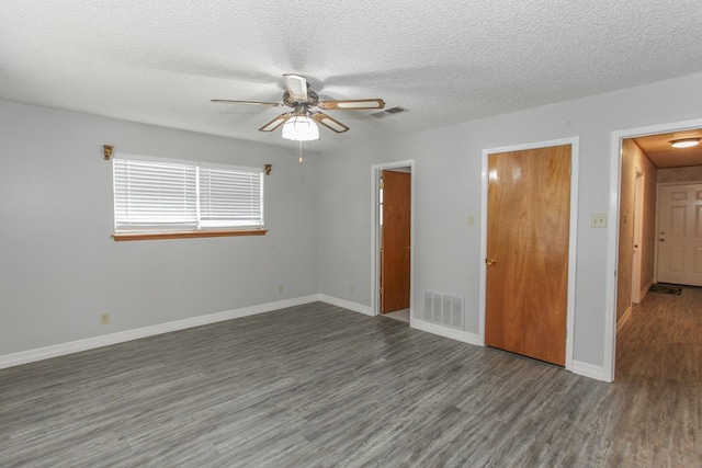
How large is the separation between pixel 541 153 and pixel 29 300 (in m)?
5.27

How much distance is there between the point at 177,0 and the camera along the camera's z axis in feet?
5.75

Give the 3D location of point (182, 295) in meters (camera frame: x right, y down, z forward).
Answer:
(-2.16, 0.79, 4.53)

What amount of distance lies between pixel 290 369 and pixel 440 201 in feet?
8.37

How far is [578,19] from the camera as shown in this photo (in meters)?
1.90

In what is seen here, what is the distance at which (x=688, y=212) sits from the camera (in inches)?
272

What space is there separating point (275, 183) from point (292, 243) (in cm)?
98

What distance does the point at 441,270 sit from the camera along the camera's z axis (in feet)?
14.2

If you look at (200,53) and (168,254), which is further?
(168,254)

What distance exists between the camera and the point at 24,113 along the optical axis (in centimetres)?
346

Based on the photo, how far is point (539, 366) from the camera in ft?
11.2

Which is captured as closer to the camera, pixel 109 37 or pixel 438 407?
pixel 109 37

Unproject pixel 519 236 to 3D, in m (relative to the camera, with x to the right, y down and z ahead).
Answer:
(1.73, 0.02, 3.64)

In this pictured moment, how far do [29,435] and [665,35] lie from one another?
4.72 m

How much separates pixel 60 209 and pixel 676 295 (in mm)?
9319

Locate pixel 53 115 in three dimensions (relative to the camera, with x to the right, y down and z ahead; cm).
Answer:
(-303, -121, 360)

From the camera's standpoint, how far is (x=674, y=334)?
4.27m

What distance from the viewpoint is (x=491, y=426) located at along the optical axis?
97.3 inches

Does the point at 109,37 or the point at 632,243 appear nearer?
the point at 109,37

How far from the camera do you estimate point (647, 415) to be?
2.58m

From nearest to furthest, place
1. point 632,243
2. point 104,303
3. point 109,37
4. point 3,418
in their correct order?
1. point 109,37
2. point 3,418
3. point 104,303
4. point 632,243

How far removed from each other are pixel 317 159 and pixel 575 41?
426 cm

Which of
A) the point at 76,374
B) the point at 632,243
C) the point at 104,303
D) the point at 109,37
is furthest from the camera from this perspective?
the point at 632,243
